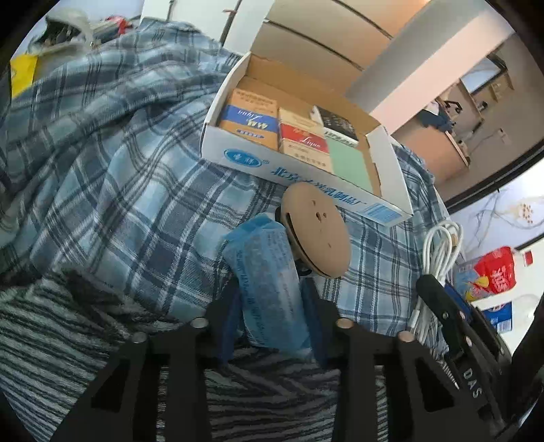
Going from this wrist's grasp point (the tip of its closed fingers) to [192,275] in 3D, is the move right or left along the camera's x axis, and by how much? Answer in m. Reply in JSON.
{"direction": "left", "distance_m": 0.052}

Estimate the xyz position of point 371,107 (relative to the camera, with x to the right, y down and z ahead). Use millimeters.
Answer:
(609, -742, 1014)

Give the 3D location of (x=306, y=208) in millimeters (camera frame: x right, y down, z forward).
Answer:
(25, -15, 149)

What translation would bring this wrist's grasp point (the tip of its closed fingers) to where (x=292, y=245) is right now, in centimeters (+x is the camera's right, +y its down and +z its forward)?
(1.4, -2.5, 0.1)

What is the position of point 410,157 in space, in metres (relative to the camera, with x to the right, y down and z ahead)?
(0.263, -0.136, 0.315)

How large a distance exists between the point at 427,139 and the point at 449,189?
2.256 feet

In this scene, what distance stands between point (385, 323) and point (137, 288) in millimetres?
230

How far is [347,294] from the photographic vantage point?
18.1 centimetres

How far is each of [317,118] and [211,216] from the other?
0.626ft

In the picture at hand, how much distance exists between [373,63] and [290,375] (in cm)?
170.2

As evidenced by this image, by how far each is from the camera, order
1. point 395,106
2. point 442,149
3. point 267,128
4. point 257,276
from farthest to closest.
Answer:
point 442,149, point 395,106, point 267,128, point 257,276

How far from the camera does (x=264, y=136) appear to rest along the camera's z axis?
0.572 ft

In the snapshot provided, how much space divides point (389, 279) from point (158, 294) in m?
0.234

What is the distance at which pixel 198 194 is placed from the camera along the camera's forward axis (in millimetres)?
154

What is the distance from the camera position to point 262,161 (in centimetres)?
15.9

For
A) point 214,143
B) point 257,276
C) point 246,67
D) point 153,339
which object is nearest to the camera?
point 153,339

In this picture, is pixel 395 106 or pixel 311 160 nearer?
pixel 311 160

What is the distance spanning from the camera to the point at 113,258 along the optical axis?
108mm

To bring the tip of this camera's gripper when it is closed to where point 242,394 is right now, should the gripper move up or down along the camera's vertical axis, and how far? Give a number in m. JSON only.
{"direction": "down", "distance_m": 0.057}

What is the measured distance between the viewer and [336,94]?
0.252 metres

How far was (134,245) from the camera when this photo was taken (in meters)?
0.118

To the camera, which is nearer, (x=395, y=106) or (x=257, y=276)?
(x=257, y=276)

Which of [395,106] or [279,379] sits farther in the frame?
[395,106]

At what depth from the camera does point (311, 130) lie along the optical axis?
20.5cm

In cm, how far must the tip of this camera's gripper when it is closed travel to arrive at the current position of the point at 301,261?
2.5

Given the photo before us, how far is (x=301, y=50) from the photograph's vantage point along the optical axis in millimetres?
680
